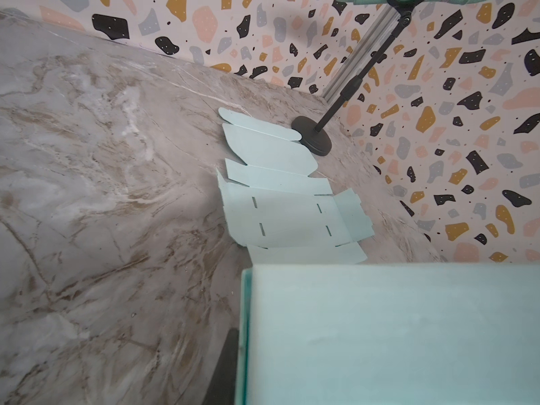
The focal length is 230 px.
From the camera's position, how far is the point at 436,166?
68.4cm

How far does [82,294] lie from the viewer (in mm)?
179

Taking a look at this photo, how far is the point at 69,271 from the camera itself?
0.599ft

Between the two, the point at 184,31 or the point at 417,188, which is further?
the point at 417,188

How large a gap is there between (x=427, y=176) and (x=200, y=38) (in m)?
0.681

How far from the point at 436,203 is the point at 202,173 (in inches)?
26.37

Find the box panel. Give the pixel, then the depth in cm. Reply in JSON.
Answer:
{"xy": [401, 333], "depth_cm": 6.2}

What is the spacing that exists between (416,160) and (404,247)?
29.3cm

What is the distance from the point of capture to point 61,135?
9.55 inches

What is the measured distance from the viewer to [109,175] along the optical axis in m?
0.249

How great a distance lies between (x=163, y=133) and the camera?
1.077 feet

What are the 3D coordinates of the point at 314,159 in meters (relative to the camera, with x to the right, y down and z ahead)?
(0.091, -0.084, 0.503)

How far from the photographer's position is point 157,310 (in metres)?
0.205

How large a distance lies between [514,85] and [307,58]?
474 mm

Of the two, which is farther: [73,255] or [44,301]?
[73,255]

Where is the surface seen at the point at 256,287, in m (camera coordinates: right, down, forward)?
(-0.004, 0.024, 0.069)

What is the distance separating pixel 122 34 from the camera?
409 mm
